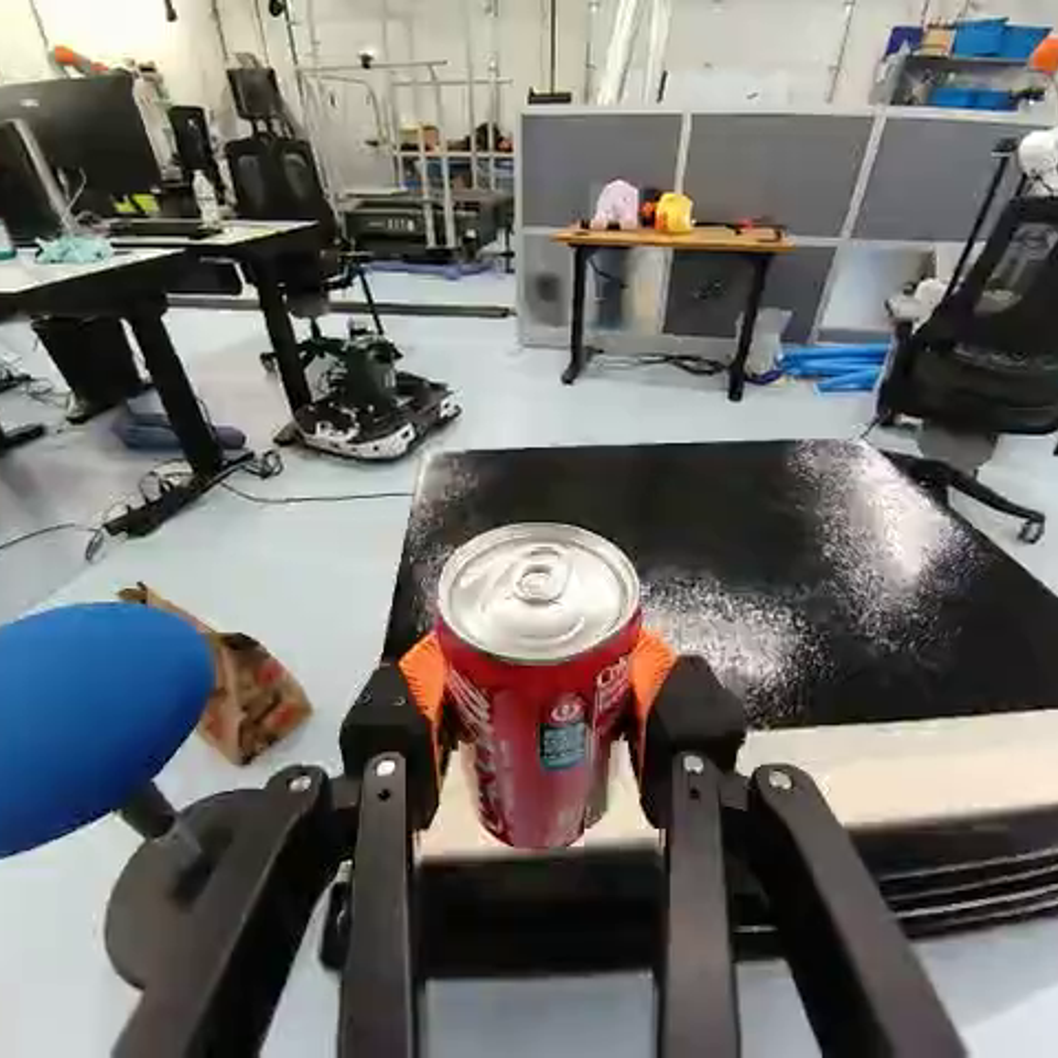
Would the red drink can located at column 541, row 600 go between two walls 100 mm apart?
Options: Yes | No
Yes
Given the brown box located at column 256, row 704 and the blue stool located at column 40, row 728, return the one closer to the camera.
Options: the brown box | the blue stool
the blue stool
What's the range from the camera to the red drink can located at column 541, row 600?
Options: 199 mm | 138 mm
138 mm
